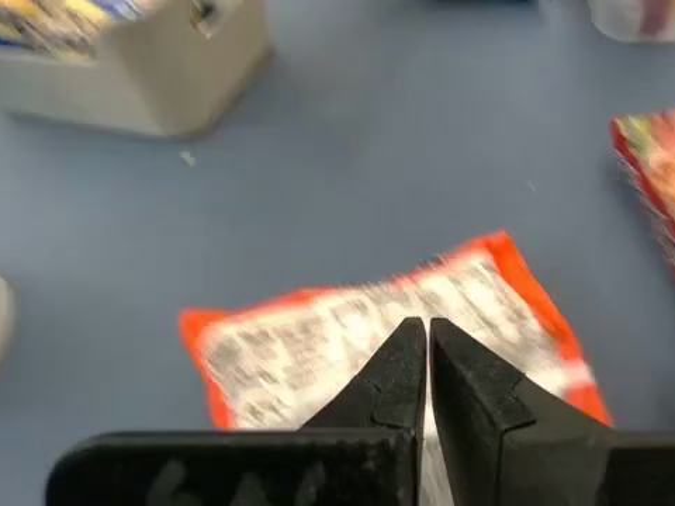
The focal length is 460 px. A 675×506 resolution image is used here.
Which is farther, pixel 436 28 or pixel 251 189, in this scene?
pixel 436 28

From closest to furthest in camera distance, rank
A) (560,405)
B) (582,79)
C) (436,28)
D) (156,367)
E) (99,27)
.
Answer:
(560,405) < (156,367) < (99,27) < (582,79) < (436,28)

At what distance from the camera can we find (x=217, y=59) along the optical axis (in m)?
0.286

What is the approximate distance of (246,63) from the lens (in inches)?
12.52

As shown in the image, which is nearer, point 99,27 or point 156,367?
point 156,367

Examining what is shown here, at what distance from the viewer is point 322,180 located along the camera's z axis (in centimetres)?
25.5

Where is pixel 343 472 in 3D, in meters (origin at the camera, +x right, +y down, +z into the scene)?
(0.001, 0.017, 0.036)

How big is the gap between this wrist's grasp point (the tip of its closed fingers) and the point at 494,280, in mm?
66

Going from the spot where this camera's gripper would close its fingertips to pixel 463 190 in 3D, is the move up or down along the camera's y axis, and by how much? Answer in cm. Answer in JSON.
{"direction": "up", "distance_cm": 5.3}

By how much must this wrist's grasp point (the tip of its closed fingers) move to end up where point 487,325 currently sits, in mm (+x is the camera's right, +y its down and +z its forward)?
(30, 5, 45)

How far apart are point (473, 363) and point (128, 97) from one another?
0.855 feet

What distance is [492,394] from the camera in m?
0.065

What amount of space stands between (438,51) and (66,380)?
11.31 inches

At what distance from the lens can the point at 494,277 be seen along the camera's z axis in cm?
16.3

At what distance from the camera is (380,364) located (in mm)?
78

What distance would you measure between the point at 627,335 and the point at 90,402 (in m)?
0.227

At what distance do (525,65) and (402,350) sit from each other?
0.877ft

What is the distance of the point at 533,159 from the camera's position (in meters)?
0.236

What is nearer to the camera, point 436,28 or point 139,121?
point 139,121

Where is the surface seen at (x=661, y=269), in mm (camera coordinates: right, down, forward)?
(144, 7, 187)

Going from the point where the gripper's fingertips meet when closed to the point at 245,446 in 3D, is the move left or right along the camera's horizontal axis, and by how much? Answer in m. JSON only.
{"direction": "left", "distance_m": 0.029}

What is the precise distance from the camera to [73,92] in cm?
28.4

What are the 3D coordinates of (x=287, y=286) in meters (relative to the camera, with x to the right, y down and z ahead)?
(-0.023, 0.016, 0.219)

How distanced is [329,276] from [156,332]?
0.273 feet

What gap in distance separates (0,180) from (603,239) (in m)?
0.351

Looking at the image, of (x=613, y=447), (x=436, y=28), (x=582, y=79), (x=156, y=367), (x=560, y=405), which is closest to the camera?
(x=613, y=447)

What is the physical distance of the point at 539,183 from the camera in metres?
0.227
